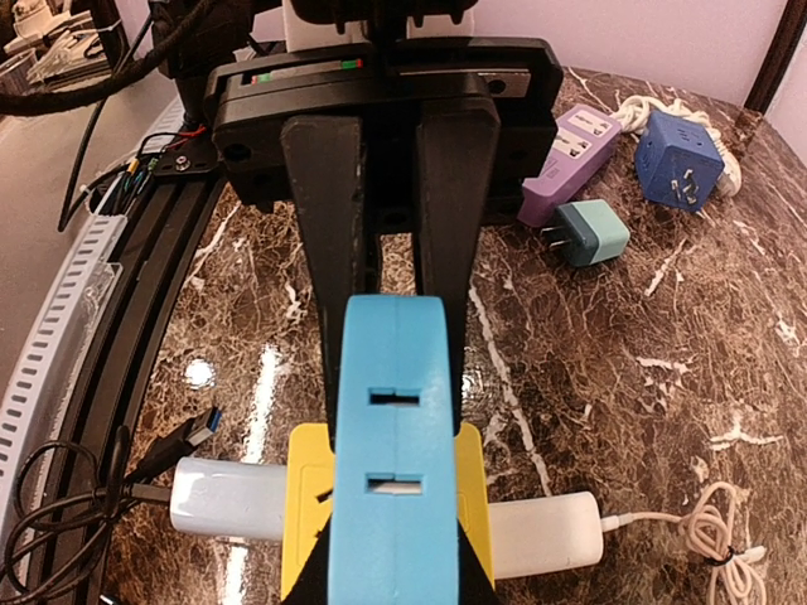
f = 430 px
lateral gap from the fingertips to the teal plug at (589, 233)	right 13 centimeters
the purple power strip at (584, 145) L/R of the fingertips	right
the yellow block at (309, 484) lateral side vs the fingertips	left
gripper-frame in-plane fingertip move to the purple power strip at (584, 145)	right 15 centimeters and up 7 centimeters
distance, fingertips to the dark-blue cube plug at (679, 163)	34 centimeters
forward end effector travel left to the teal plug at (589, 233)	19 centimeters
